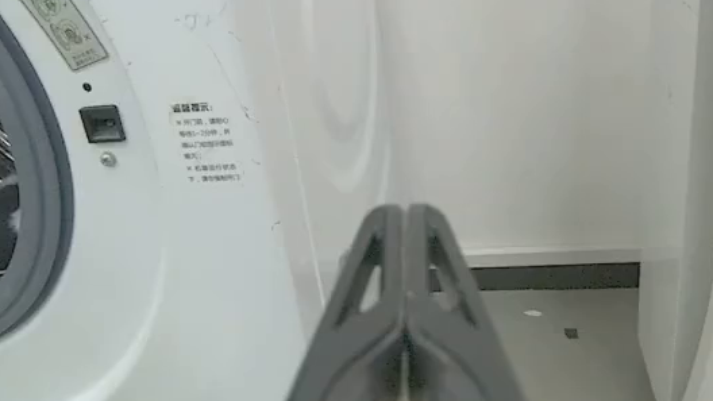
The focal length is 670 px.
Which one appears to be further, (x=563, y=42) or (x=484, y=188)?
(x=484, y=188)

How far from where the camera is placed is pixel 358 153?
2.102ft

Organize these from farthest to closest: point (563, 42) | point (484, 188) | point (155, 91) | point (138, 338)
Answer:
point (484, 188) → point (563, 42) → point (138, 338) → point (155, 91)

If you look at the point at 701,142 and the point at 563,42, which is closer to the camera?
the point at 701,142

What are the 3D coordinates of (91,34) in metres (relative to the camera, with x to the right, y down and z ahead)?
(-0.144, -0.091, 0.366)

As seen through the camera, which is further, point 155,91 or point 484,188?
point 484,188

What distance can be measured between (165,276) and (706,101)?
421mm

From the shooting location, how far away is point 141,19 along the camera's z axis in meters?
0.34

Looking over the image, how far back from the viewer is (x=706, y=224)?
553 mm

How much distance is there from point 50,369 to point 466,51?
23.18 inches

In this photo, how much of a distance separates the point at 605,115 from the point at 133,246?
63.4 centimetres

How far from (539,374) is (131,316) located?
560 mm

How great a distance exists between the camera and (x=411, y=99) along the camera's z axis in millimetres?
879

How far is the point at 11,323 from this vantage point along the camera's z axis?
0.48 meters

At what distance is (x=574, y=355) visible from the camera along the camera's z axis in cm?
86.0

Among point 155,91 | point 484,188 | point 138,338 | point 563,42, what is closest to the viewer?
point 155,91

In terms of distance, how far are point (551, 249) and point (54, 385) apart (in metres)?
0.68

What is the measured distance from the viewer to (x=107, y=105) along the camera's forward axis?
38.4 cm

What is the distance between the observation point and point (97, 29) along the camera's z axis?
36.4 centimetres

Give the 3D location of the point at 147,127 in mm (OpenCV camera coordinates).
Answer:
(-113, -40, 365)

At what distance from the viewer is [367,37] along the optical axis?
731mm

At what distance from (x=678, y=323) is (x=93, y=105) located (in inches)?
21.22

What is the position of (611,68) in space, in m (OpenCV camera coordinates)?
(0.318, -0.166, 0.810)
